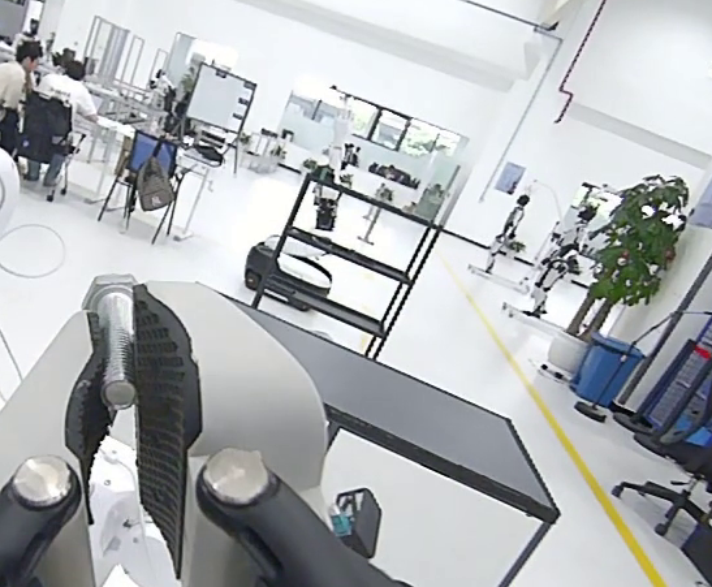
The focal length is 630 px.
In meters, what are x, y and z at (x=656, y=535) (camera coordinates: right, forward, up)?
(1.530, 3.673, -1.273)

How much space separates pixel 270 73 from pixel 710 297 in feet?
15.071

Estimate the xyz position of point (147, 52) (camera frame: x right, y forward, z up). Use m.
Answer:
(-2.268, 6.609, 2.628)

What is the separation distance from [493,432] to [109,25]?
647.1cm

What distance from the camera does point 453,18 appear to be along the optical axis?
7.232 meters

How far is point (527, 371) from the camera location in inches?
226.84

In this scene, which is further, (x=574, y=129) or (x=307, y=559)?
(x=574, y=129)

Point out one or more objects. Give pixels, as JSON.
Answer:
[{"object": "silver bolt", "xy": [113, 341]}]

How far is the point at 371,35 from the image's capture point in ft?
23.372

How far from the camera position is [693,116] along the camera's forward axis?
719.2cm

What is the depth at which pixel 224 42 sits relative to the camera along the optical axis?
6.874 metres

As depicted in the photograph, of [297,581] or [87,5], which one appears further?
[87,5]

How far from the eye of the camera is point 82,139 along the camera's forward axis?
17.484 ft

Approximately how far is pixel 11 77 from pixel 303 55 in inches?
136.24

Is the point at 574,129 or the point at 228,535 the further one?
the point at 574,129

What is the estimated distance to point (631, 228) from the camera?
17.405 ft

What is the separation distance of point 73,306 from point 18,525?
3181mm

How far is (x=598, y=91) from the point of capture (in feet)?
23.817
